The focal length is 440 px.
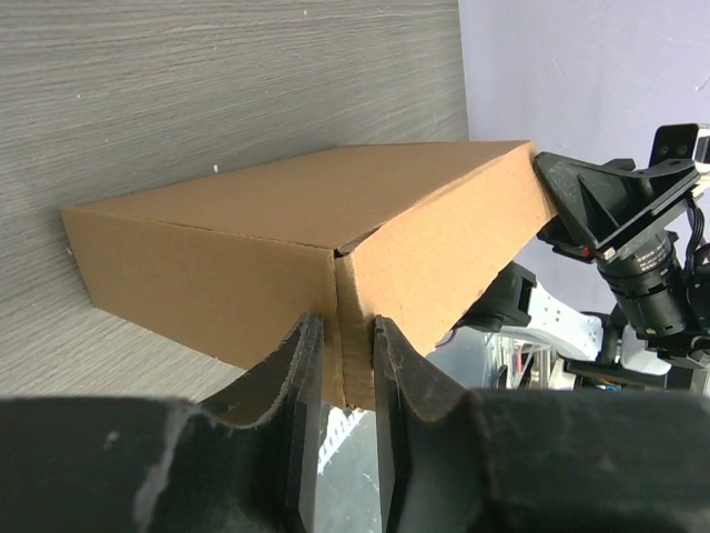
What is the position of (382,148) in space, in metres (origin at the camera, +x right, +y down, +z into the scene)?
(0.021, -0.096, 0.345)

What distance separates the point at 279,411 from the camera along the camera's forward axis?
0.066 metres

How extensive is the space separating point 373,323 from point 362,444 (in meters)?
0.424

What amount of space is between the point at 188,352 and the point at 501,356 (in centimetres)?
82.1

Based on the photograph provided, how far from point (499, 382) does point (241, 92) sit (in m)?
0.853

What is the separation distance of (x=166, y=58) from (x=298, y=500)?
29.4 centimetres

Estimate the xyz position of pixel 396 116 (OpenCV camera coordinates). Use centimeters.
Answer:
(4.9, -18.3, 52.0)

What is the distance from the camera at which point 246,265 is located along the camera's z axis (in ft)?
0.499

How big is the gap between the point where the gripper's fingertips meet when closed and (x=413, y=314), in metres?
0.026

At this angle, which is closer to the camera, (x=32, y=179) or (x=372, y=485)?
(x=32, y=179)

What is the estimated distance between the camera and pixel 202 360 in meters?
0.320

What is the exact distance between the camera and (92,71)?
0.241 metres

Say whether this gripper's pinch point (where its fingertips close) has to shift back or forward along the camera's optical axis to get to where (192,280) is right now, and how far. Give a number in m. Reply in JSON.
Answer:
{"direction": "forward", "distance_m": 0.027}

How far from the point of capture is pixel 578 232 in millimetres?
327

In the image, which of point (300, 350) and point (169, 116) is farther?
point (169, 116)

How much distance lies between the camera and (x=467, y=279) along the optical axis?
200mm

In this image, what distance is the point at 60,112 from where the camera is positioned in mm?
230

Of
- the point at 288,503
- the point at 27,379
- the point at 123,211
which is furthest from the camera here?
the point at 27,379

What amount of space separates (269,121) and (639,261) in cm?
32.0

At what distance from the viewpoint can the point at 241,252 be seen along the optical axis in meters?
0.152

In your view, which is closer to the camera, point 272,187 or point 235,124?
point 272,187

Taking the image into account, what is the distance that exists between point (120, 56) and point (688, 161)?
0.399m

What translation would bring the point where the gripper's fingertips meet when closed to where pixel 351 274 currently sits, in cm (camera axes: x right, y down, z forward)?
(0.2, -1.6, -1.9)

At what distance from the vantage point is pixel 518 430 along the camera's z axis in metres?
0.032

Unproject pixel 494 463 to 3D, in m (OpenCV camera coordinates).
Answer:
(0.010, 0.014, 0.031)

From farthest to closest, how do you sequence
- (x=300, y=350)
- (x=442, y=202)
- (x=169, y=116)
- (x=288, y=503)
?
(x=169, y=116)
(x=442, y=202)
(x=300, y=350)
(x=288, y=503)

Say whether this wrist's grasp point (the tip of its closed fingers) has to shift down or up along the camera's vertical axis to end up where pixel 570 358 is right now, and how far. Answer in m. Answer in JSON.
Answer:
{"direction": "down", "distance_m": 0.106}
